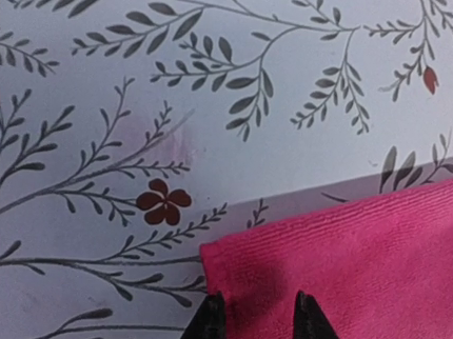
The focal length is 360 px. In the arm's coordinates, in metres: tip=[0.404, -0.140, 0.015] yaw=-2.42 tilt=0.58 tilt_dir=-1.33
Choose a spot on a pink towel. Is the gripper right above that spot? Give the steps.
Pink towel: pixel (432, 277)
Going straight down, the gripper lands at: (254, 300)
Offset right in the picture ≈ 0.070 m
Offset up in the picture ≈ -0.003 m
Picture right, in the arm's axes = (cos(yaw), sin(yaw)) = (cos(-2.42), sin(-2.42)) = (-0.751, -0.661)
Picture up, in the arm's axes = (-sin(yaw), cos(yaw)) = (0.661, -0.751)
Move = offset right × picture right + offset up × picture up = 0.070 × (-0.751, -0.661) + (-0.003) × (0.661, -0.751) = (-0.055, -0.044) m
Goal = tip + move = (0.404, -0.140) + (-0.055, -0.044) = (0.349, -0.184) m
Length of the move = √((-0.055)² + (-0.044)²) = 0.070 m
Lined up (within 0.02 m)? 0.070 ≥ 0.02, so no
